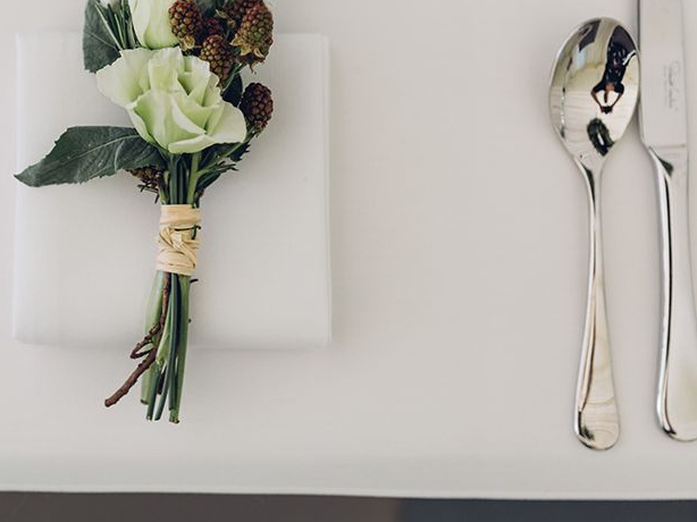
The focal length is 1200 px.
How far is the raffia twine wrap from where the picture was taken? (Unit: m) Answer: Somewhere near 0.456 m.
State how much farther from the camera the silver spoon at (591,141) is than the flower bouquet at (175,95). (Unit: m) Answer: 0.071 m behind.
Tell me how far into the scene the spoon handle at (595,346) sits, measured from the camera. (Unit: m) Answer: Around 0.494 m.
